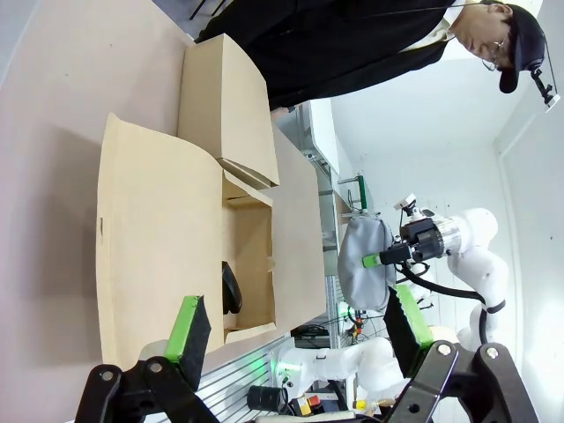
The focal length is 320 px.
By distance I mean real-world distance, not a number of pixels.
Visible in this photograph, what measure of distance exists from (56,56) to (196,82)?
9.69 inches

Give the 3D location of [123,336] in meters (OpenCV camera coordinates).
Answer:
(-0.136, 0.103, 0.239)

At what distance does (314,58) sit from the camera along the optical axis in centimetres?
67.5

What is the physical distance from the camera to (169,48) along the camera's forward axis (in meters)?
0.471

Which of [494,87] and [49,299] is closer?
[49,299]

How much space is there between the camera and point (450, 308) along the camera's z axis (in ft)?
9.533

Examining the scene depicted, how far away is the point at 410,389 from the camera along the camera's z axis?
7.4cm

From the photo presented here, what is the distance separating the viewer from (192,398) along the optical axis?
7.7 cm

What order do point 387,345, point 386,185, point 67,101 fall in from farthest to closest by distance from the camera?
1. point 386,185
2. point 387,345
3. point 67,101

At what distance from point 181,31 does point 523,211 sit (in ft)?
11.168

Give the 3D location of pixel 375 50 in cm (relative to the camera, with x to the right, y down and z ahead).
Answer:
(21.3, -37.6, 63.9)

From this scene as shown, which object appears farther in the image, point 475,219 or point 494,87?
point 494,87

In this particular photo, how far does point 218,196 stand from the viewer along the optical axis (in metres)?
0.421

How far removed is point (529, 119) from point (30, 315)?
11.652 feet

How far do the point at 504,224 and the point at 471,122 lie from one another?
44.83 inches

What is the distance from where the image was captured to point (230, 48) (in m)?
0.493

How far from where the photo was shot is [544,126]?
2.133 metres

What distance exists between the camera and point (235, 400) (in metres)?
0.772

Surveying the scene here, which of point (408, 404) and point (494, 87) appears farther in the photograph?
point (494, 87)

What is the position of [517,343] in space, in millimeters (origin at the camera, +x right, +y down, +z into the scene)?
(2471, 1331, 2510)

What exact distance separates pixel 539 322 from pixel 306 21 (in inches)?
126.01

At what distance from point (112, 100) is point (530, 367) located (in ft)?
11.867

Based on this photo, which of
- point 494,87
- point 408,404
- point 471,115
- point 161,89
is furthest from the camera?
point 471,115
